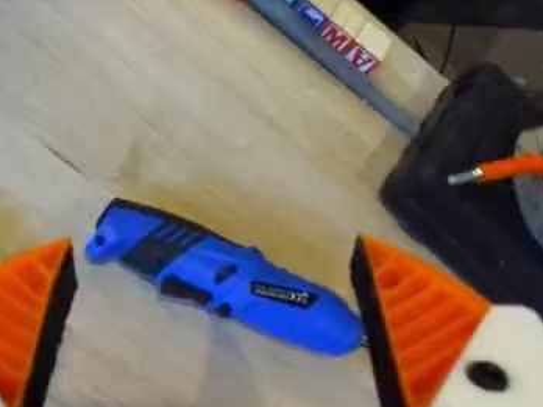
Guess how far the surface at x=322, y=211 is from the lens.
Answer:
Maybe 18.8 inches.
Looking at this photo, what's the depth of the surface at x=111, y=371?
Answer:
Somewhere near 14.0 inches.
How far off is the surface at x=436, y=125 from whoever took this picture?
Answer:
Roughly 20.2 inches.
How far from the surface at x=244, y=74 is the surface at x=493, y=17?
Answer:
Roughly 78.3 inches in a straight line.
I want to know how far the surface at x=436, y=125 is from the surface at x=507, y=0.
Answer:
~79.7 inches
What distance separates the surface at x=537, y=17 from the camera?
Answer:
Looks like 91.8 inches.
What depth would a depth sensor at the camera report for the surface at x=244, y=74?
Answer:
Somewhere near 18.9 inches.
